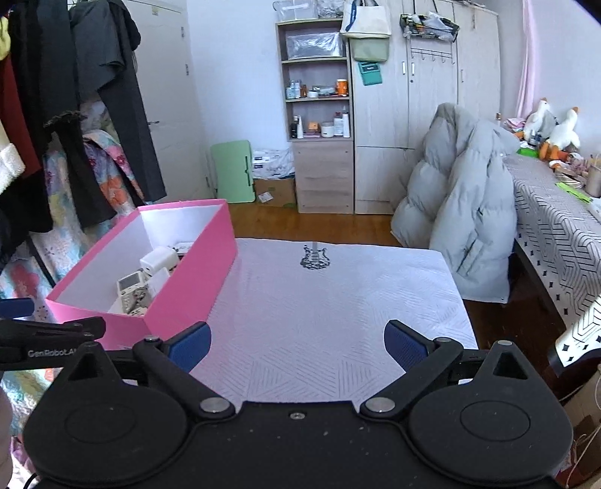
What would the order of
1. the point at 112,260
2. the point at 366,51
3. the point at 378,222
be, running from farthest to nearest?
the point at 378,222, the point at 366,51, the point at 112,260

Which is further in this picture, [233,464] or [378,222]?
[378,222]

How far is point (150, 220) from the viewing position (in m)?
0.510

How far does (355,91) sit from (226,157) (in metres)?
1.323

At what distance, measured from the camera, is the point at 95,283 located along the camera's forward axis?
0.378m

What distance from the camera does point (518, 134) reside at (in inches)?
43.59

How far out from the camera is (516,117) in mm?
1273

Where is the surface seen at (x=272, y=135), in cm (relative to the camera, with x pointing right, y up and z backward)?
(-22.2, 107.2, -225.1)

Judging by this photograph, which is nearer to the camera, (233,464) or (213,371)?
(233,464)

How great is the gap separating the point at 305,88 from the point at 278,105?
1.081 ft

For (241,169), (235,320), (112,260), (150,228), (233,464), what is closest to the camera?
(233,464)

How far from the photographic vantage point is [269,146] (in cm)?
230.8

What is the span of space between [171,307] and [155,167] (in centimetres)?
89.0

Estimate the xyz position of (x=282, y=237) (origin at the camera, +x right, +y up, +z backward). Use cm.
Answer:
(-10.9, 16.0, -200.7)

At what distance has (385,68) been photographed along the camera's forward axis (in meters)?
1.496

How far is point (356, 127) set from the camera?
1.799m

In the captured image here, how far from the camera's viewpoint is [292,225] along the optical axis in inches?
84.21

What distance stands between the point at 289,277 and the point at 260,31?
228.2 cm

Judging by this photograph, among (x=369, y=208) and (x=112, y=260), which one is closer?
(x=112, y=260)

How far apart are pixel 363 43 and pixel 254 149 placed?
1341 millimetres

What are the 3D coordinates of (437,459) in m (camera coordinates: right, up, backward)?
(0.026, -0.037, -0.037)

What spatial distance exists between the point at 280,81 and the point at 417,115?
3.672ft

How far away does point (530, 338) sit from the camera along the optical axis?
25.90 inches
